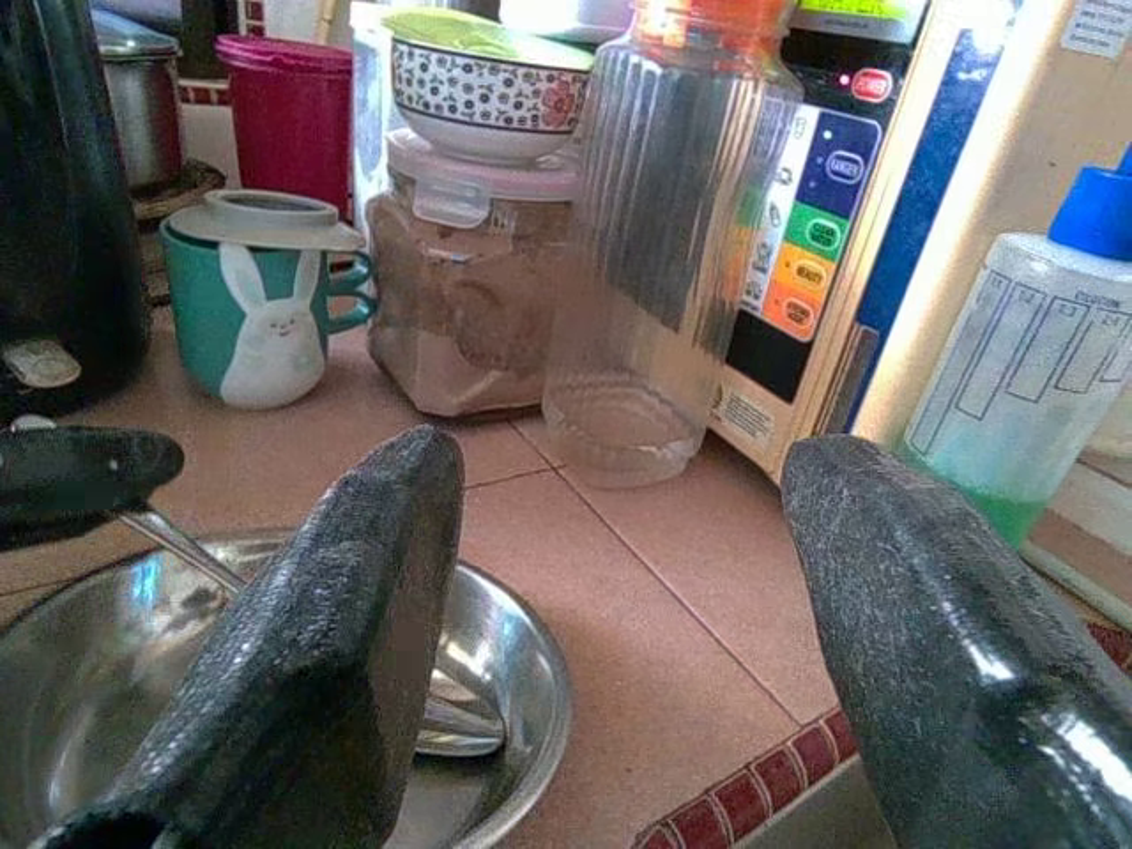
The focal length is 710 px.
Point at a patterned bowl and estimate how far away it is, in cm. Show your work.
Location: (481, 107)
Opposite edges: (484, 159), (490, 57)
Size in the image = sqrt((490 - 484)**2 + (159 - 57)**2) = 102 px
True size ~ 4.5 cm
Depth = focal length * true size / size in the image = 710 * 4.5 / 102 = 31.3 cm
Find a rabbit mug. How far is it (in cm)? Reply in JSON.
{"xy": [253, 322], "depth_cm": 35.6}
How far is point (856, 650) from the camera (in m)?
0.077
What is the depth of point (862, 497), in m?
0.078
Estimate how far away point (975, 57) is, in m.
0.255
